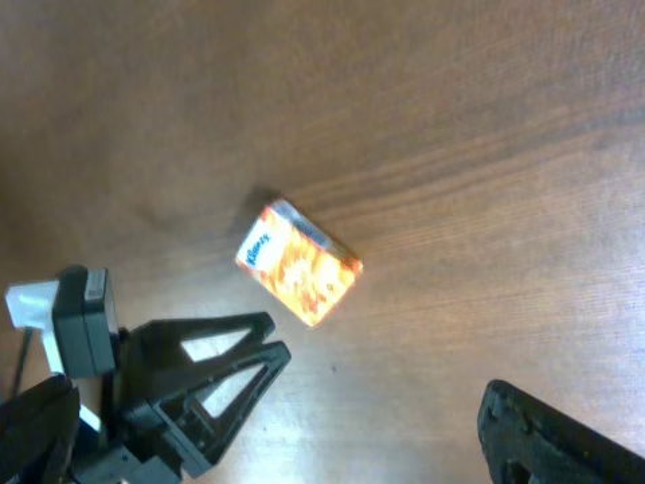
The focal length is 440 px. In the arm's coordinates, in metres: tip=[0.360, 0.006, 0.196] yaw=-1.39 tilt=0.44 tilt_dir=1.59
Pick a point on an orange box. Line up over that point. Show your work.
Orange box: at (303, 266)
Going straight down, the gripper lands at: (420, 191)
Gap right in the image: about -0.066 m
Gap up in the image: about -0.053 m
Image right, in the arm's axes = (cos(yaw), sin(yaw)) = (cos(-1.39), sin(-1.39)) = (0.180, -0.984)
Image up, in the arm's axes = (-sin(yaw), cos(yaw)) = (0.984, 0.180)
Move = gap right * image right + gap up * image up = -0.066 * (0.180, -0.984) + (-0.053) * (0.984, 0.180) = (-0.064, 0.055) m
New position = tip + move = (0.360, 0.006) + (-0.064, 0.055) = (0.296, 0.061) m
Length of the move = sqrt((-0.064)^2 + 0.055^2) = 0.084 m
Lined up to begin with (within 0.02 m)? 0.084 >= 0.02, so no
